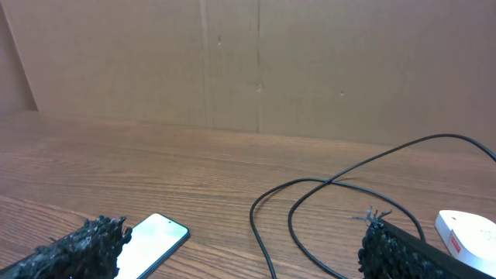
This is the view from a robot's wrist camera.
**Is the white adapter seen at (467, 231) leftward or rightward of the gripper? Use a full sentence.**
The white adapter seen at (467, 231) is positioned to the gripper's right.

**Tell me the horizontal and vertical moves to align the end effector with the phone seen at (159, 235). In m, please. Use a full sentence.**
Along its own axes, the gripper should go toward the phone seen at (159, 235) by 0.118m to the left and 0.188m down.

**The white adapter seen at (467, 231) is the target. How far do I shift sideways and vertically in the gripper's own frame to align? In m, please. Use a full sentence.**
To center the white adapter seen at (467, 231) on the tool axis, the gripper moves 0.241m to the right and 0.134m down.

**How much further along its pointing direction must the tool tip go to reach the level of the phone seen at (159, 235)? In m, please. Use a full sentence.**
The fingertips would come level with the phone seen at (159, 235) after a forward move of 0.180m.

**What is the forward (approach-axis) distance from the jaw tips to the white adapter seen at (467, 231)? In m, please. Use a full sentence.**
Measured along the approach axis, the fingertips are short of the white adapter seen at (467, 231) by 0.135m.

